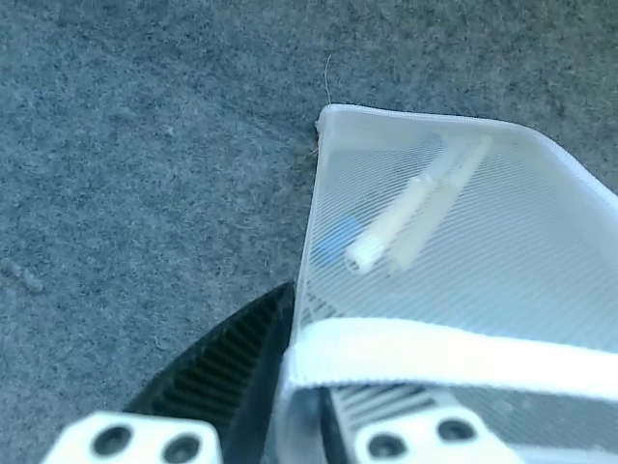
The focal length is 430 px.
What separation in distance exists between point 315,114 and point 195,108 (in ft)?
0.240

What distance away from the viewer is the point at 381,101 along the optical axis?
26.8cm

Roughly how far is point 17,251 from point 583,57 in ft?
1.196

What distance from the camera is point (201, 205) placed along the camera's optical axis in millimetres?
266

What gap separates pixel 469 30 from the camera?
26.8 centimetres

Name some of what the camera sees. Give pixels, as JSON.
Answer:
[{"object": "pouch", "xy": [463, 250]}]

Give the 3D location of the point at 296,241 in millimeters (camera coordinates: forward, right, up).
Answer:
(268, -8, -7)

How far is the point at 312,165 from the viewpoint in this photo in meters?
0.268

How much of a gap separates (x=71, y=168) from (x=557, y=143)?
0.297 m

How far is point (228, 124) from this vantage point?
26.7cm

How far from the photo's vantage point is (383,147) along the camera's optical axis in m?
0.260

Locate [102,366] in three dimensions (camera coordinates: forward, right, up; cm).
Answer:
(26.5, -12.6, -8.3)

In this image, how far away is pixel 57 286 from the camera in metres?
0.264

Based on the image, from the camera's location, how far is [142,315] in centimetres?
26.5

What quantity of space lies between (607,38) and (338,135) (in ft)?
0.583
